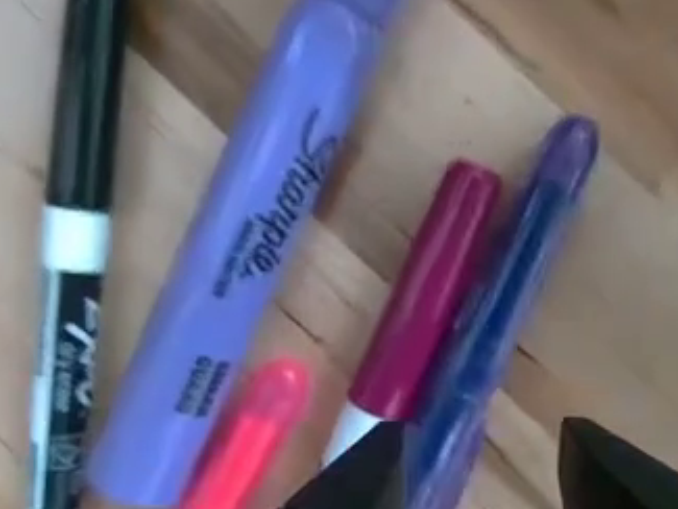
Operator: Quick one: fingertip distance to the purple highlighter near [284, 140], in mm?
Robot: 60
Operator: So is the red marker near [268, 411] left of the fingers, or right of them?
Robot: left
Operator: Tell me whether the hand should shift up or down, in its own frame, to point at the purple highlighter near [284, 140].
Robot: up
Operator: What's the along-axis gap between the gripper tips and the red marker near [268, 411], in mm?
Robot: 16
